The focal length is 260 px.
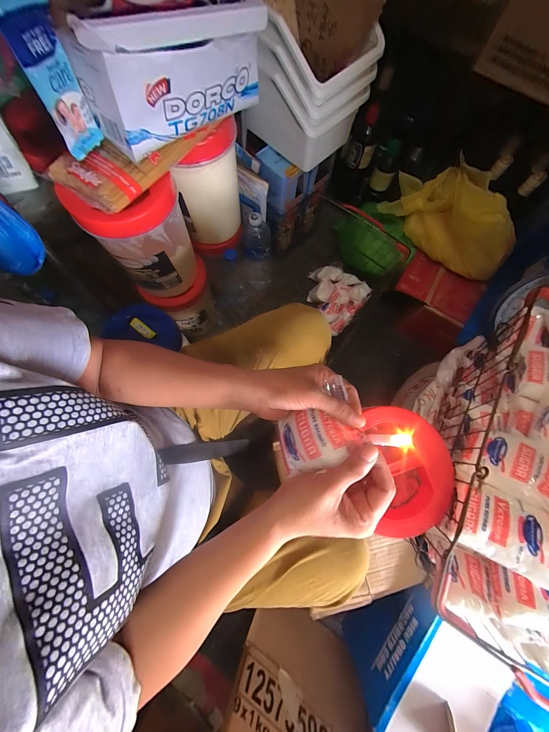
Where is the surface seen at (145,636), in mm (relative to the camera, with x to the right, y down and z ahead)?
(-116, 241, 228)

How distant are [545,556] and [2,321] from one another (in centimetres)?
56.6

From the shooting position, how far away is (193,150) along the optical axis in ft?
1.319

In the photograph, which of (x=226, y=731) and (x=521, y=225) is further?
(x=521, y=225)

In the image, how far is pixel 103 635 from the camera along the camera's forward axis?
0.188 metres

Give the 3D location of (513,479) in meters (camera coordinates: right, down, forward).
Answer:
(0.288, 0.137, 0.307)

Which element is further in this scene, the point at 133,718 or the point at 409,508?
the point at 409,508

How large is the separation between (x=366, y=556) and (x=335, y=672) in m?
0.399

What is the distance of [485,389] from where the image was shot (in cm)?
39.1

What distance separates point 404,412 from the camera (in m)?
0.347

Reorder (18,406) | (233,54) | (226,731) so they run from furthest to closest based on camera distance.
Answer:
(226,731) > (233,54) > (18,406)

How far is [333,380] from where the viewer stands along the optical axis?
10.26 inches

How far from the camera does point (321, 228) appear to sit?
35.56 inches

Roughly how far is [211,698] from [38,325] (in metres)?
0.923

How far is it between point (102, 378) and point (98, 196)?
26.4cm

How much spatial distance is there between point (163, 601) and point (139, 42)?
547 mm

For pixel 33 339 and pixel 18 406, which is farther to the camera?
pixel 33 339

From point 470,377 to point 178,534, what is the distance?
52.4cm

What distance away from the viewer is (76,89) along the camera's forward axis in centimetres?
29.1

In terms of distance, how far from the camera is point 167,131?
1.102 ft

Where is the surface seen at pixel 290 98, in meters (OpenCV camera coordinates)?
(0.032, -0.538, 0.514)

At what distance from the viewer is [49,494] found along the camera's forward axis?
195 millimetres

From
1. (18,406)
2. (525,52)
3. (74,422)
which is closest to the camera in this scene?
(18,406)
